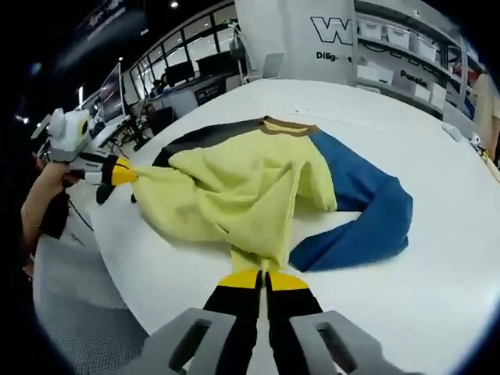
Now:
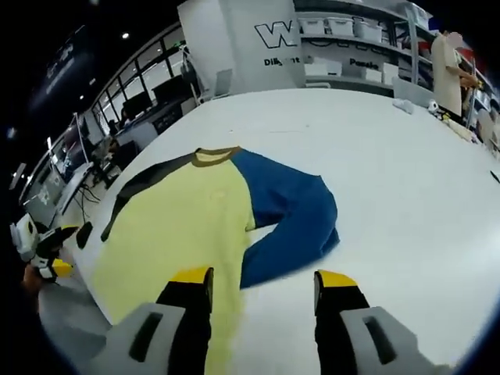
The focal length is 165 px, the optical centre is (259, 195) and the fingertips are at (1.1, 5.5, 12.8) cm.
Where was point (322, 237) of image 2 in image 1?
[400, 236]
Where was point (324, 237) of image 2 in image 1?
[402, 236]
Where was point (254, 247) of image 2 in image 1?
[336, 231]
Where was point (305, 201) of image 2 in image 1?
[385, 197]
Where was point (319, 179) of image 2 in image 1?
[397, 181]
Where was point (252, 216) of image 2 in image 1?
[334, 197]
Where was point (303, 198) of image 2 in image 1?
[383, 193]
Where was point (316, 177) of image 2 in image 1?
[393, 178]
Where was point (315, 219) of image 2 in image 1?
[394, 217]
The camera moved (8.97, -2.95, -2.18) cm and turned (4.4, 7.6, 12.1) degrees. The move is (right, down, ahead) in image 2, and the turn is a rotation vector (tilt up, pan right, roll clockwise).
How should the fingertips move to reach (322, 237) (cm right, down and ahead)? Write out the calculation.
In image 1: (400, 236)
Lens distortion: too large to triangulate
Estimated depth: about 18.0 cm
Right of the camera: about 7.5 cm
Down from the camera: about 4.9 cm
Offset = (right, down, depth) - fingertips = (7.5, 4.9, 18.0) - (1.1, 5.5, 12.8) = (6.4, -0.6, 5.2) cm
Would the fingertips close on that exact spot? no
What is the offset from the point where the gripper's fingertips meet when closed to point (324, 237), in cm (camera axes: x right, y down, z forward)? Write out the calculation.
In image 1: (402, 236)
Lens distortion: too large to triangulate
Estimated depth: about 18.0 cm
Right of the camera: about 7.7 cm
Down from the camera: about 4.9 cm
Offset = (right, down, depth) - fingertips = (7.7, 4.9, 18.0) - (1.1, 5.5, 12.8) = (6.6, -0.6, 5.2) cm
Would the fingertips close on that exact spot? no
